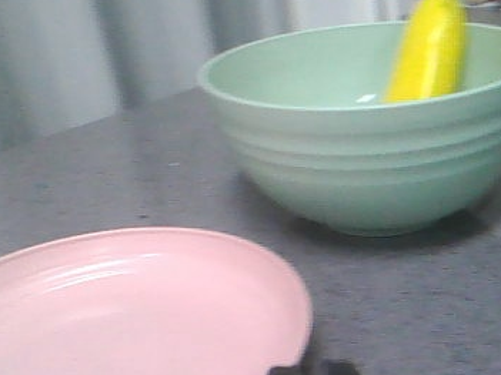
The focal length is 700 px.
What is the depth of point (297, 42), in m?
0.486
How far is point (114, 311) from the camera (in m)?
0.361
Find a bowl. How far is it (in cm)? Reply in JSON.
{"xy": [354, 163], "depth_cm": 34.4}
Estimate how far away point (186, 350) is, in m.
0.329
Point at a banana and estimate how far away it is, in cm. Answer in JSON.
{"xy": [430, 54], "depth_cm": 44.3}
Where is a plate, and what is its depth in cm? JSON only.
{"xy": [82, 370], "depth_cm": 32.1}
